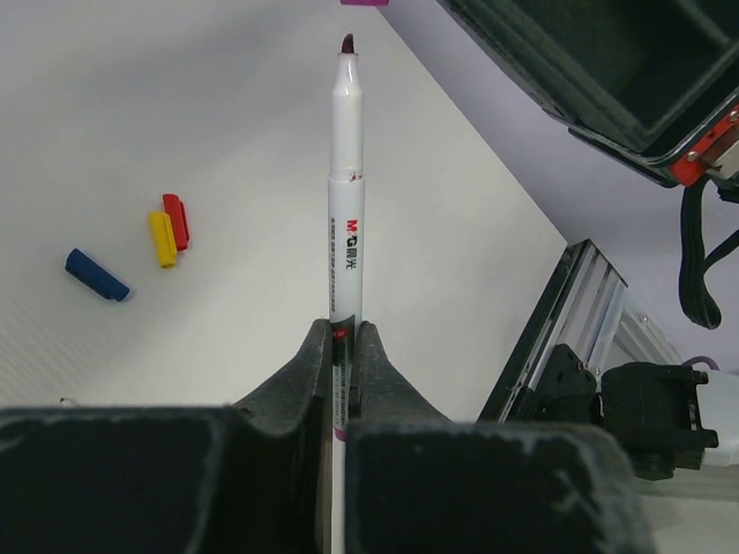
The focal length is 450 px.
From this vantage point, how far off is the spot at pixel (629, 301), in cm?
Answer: 63.9
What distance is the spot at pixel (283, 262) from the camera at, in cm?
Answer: 37.0
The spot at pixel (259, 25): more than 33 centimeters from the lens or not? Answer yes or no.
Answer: Yes.
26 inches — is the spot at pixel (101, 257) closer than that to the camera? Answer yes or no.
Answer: Yes.
